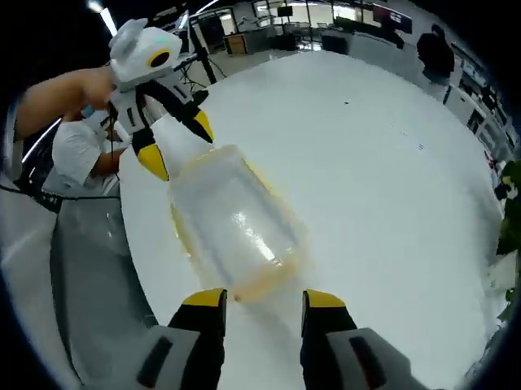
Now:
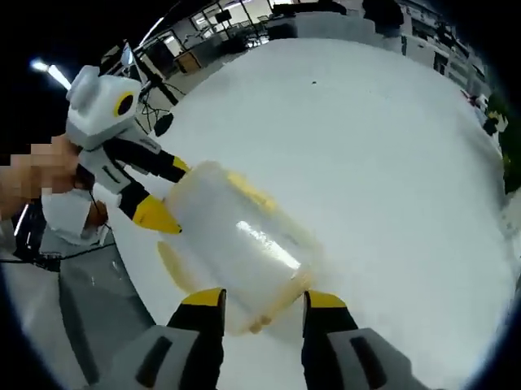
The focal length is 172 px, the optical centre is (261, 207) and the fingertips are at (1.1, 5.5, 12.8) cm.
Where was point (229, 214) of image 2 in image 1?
[238, 194]
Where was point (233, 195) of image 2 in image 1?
[245, 177]
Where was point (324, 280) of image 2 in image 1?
[306, 272]
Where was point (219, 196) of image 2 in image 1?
[233, 176]
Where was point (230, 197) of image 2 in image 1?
[243, 180]
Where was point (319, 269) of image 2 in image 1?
[304, 261]
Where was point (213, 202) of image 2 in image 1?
[226, 178]
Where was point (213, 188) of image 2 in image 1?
[230, 169]
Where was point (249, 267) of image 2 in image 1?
[243, 241]
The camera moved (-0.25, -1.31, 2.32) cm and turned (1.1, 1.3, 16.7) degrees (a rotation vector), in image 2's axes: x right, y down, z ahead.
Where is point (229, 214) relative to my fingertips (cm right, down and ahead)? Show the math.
Match in image 1: (238, 194)
Lens distortion: small
Without the rotation = (238, 194) rotated by (-1.1, -1.3, -16.7) degrees = (232, 205)
Shift in y = 205 - 214 = -9 px, too small to triangulate
Depth ~ 20.5 cm
Right of the camera = (x - centre x) * depth / focal length = (229 - 261) * 20.5 / 172 = -3.8 cm
Down from the camera = (y - centre y) * depth / focal length = (214 - 207) * 20.5 / 172 = 0.8 cm
Offset = (right, down, depth) - fingertips = (-3.8, 0.8, 20.5) - (1.1, 5.5, 12.8) = (-4.9, -4.7, 7.7) cm
Would closing now pinch that exact spot? no
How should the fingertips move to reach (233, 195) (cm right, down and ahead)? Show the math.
Match in image 1: (245, 177)
Lens distortion: small
Without the rotation = (245, 177) rotated by (-1.1, -1.3, -16.7) degrees = (234, 187)
Shift in y = 187 - 195 = -8 px, too small to triangulate
Depth ~ 21.3 cm
Right of the camera = (x - centre x) * depth / focal length = (233 - 261) * 21.3 / 172 = -3.5 cm
Down from the camera = (y - centre y) * depth / focal length = (195 - 207) * 21.3 / 172 = -1.5 cm
Offset = (right, down, depth) - fingertips = (-3.5, -1.5, 21.3) - (1.1, 5.5, 12.8) = (-4.6, -7.0, 8.5) cm
Would closing now pinch that exact spot? no
